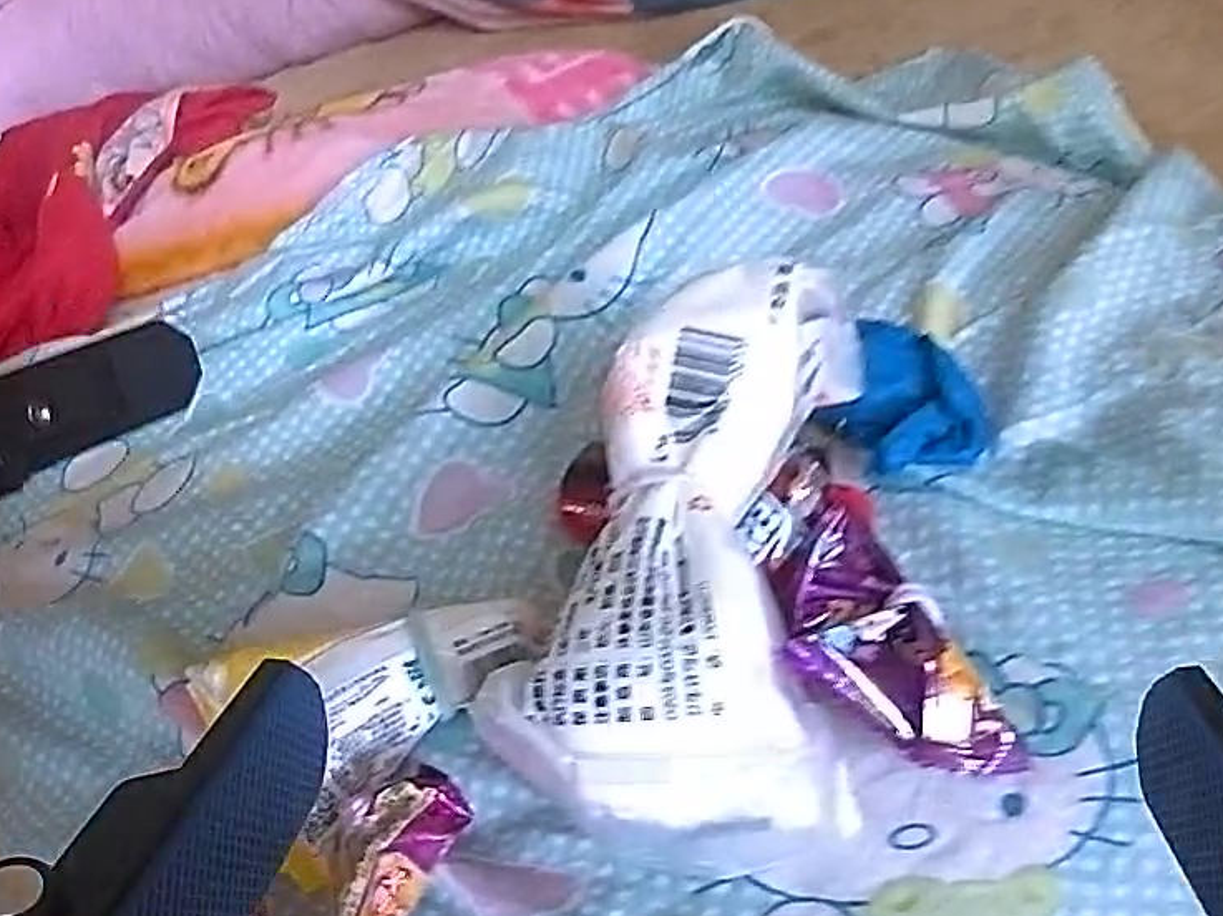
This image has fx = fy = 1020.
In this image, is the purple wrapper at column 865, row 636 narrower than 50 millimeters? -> yes
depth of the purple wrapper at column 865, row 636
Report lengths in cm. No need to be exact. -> 23 centimeters
